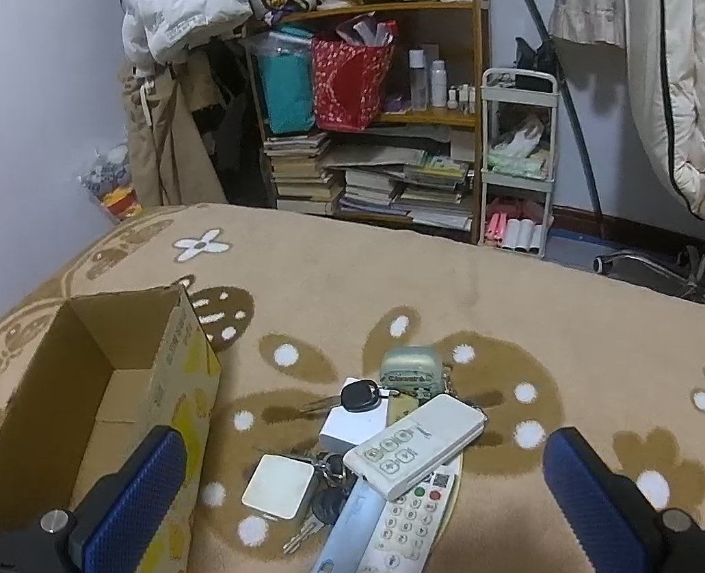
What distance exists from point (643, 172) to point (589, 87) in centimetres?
32.4

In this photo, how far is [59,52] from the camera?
103.1cm

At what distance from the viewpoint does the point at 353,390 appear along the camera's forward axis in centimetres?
34.1

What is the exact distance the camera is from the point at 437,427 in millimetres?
305

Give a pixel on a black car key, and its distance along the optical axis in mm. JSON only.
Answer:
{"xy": [360, 399], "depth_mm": 334}

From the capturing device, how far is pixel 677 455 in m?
0.263

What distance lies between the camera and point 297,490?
0.944 feet

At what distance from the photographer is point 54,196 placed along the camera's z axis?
3.843 feet

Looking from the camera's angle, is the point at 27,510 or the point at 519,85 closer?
the point at 27,510

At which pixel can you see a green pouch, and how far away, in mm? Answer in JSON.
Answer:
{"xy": [411, 368], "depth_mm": 333}

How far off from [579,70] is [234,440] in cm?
130.0

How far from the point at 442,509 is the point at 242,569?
155 mm

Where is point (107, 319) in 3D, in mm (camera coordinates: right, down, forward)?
(-239, 29, 360)

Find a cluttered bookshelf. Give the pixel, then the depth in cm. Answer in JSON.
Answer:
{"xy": [381, 128], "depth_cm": 116.8}

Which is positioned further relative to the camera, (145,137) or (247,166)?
(247,166)

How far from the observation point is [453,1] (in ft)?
2.780

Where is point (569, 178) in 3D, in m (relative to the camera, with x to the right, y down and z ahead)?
(0.717, -0.366, 1.237)

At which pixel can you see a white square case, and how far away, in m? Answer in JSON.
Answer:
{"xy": [278, 485], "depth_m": 0.292}

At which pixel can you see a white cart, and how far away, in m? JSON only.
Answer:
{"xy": [517, 162], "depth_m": 1.016}

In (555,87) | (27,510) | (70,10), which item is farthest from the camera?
(70,10)

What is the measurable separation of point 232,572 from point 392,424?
0.175 meters

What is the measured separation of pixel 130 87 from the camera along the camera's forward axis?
3.665 feet

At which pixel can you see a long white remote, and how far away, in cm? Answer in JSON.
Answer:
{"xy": [398, 552], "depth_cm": 23.9}
